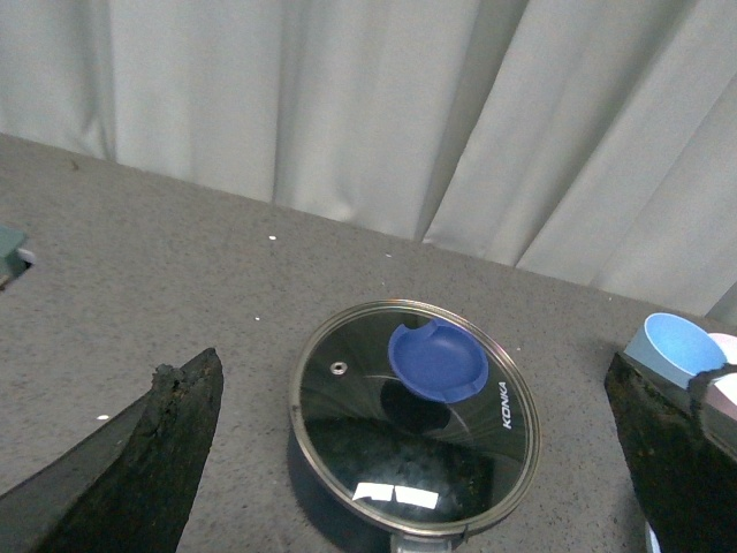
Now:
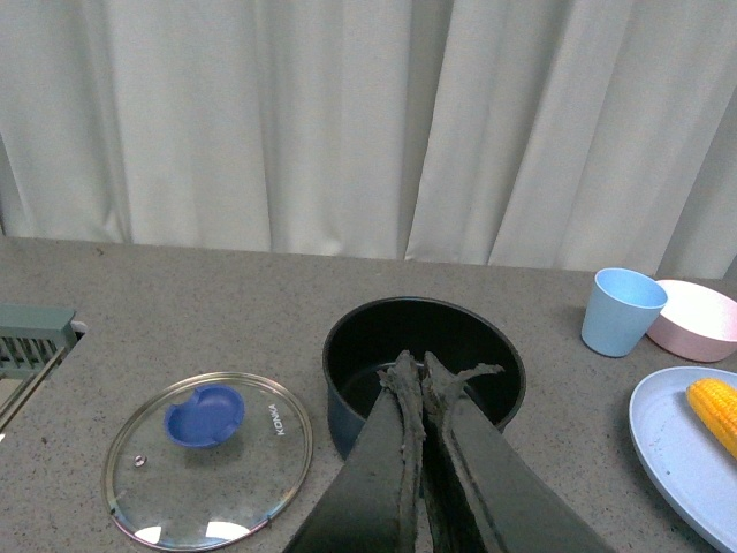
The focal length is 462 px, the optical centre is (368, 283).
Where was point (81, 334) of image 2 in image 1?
[28, 266]
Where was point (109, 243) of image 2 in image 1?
[88, 157]
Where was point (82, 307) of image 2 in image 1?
[36, 232]
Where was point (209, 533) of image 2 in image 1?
out of view
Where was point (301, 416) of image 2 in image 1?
[257, 429]
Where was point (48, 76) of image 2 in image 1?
out of view
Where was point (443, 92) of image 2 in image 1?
[515, 53]
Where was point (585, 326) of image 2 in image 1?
hidden
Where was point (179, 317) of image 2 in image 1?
[145, 267]
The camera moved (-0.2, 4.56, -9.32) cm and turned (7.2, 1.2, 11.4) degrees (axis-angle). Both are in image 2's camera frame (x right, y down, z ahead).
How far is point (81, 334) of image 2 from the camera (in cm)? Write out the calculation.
Match in image 1: (28, 266)
Lens distortion: small
Without the rotation = (28, 266) rotated by (-7.2, -1.2, -11.4) degrees = (18, 395)
Parallax in x = 18 - 81 = -63 px
Pixels from centre = 18 - 368 = -350 px
Depth = (focal length * move right - pixels from centre * move ahead) / parallax = (462 * (-0.2) - (-350) * (-9.32)) / (-63) = (-92.4 - 3262) / (-63) = -3354.4 / (-63) = 53.2 cm
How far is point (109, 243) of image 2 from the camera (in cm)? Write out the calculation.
Match in image 1: (88, 157)
Lens distortion: small
Without the rotation = (88, 157) rotated by (-7.2, -1.2, -11.4) degrees = (66, 274)
Parallax in x = 66 - 109 = -43 px
Pixels from centre = 66 - 368 = -302 px
Depth = (focal length * move right - pixels from centre * move ahead) / parallax = (462 * (-0.2) - (-302) * (-9.32)) / (-43) = (-92.4 - 2814.64) / (-43) = -2907.04 / (-43) = 67.6 cm
